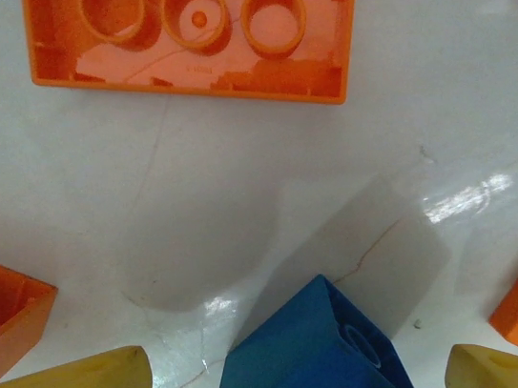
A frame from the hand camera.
**wrist view, fingers at the orange brick at <18, 299>, up or down?**
up

**I'm aiming for the orange brick at <18, 299>: left or right from here?**
left

**Robot, is the blue block at <317, 383> under 3 centimeters from your finger tips?**
yes

